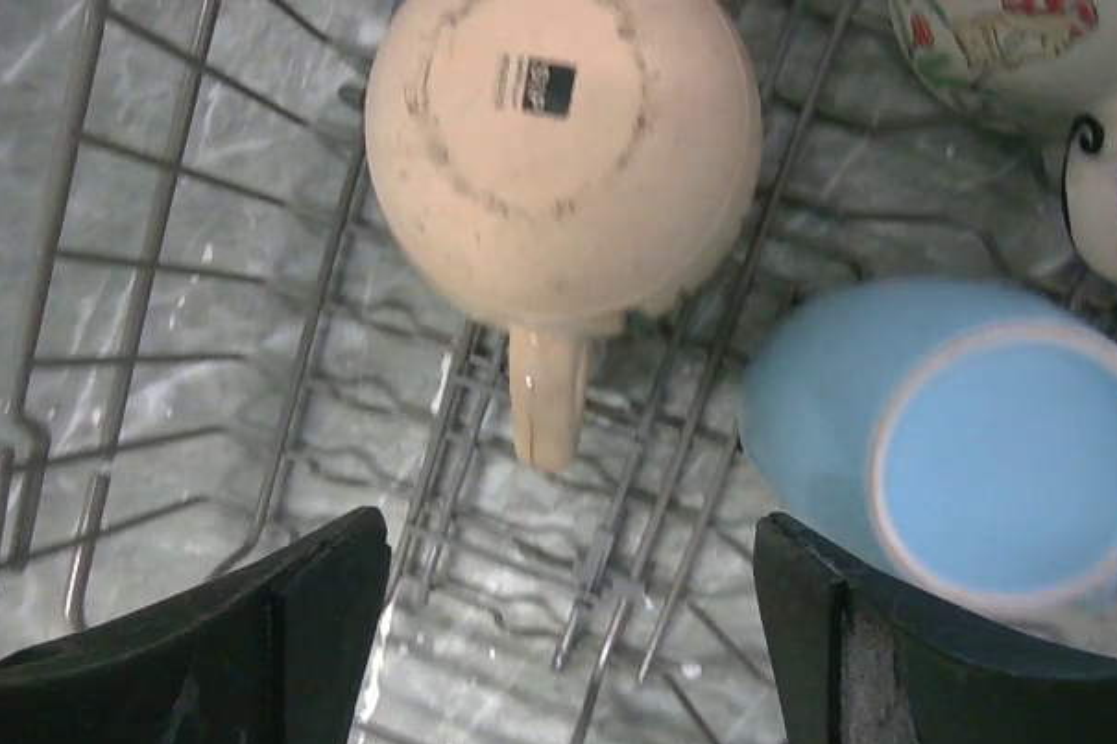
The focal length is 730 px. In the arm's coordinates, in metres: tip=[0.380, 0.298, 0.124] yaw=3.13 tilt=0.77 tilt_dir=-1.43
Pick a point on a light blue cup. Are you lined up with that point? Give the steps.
Light blue cup: at (955, 429)
Spot straight below the gripper: (634, 448)
Gap right in the image ≈ 0.072 m
Gap up in the image ≈ 0.021 m
Image right, in the arm's axes = (cos(yaw), sin(yaw)) = (cos(3.13), sin(3.13)) = (-1.000, 0.012)
Image up, in the arm's axes = (-sin(yaw), cos(yaw)) = (-0.012, -1.000)
Move = gap right × image right + gap up × image up = 0.072 × (-1.000, 0.012) + 0.021 × (-0.012, -1.000) = (-0.072, -0.020) m
New position = tip + move = (0.380, 0.298) + (-0.072, -0.020) = (0.308, 0.278) m
Distance to move = √((-0.072)² + (-0.020)²) = 0.075 m
Lined up (within 0.02 m)? 0.075 ≥ 0.02, so no
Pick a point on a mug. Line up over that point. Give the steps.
Mug: at (565, 148)
Spot straight below the gripper: (634, 448)
Gap right in the image ≈ -0.006 m
Gap up in the image ≈ 0.077 m
Image right, in the arm's axes = (cos(yaw), sin(yaw)) = (cos(3.13), sin(3.13)) = (-1.000, 0.012)
Image up, in the arm's axes = (-sin(yaw), cos(yaw)) = (-0.012, -1.000)
Move = gap right × image right + gap up × image up = -0.006 × (-1.000, 0.012) + 0.077 × (-0.012, -1.000) = (0.005, -0.077) m
New position = tip + move = (0.380, 0.298) + (0.005, -0.077) = (0.385, 0.221) m
Distance to move = √(0.005² + (-0.077)²) = 0.077 m
Lined up already (within 0.02 m)? 0.077 ≥ 0.02, so no
